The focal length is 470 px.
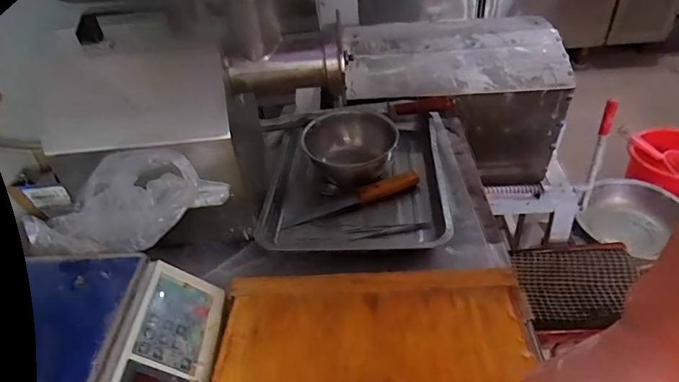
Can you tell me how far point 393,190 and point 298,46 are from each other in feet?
0.99

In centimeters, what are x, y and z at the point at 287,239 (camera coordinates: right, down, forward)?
(-8.1, 7.5, 72.1)

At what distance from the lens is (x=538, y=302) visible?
1114 mm

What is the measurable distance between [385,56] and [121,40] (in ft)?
2.23

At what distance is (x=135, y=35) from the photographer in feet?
1.93

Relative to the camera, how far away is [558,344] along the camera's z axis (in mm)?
1042

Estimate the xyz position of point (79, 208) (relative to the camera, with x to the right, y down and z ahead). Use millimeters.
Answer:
(-341, 23, 611)

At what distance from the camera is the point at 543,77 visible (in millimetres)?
1059

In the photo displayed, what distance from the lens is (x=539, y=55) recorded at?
110.4cm

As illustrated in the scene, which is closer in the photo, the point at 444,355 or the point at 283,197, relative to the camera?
the point at 444,355

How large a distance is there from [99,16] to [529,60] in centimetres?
91.1

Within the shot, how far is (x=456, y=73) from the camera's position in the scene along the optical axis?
1.09 m

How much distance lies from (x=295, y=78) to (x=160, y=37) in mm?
179

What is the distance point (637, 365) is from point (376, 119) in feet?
2.09

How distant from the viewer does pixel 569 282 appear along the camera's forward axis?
1152 millimetres

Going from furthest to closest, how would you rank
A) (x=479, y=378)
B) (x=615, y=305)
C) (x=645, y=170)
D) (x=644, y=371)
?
(x=645, y=170) → (x=615, y=305) → (x=479, y=378) → (x=644, y=371)

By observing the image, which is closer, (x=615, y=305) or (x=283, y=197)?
(x=283, y=197)

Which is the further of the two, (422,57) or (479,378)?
(422,57)

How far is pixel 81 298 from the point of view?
1.731 ft

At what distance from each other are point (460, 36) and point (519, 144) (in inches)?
12.55

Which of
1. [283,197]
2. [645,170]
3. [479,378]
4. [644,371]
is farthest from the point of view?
[645,170]

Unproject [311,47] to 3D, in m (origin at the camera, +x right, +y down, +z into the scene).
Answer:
(-0.038, -0.190, 0.613)

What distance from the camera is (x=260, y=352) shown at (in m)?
0.54
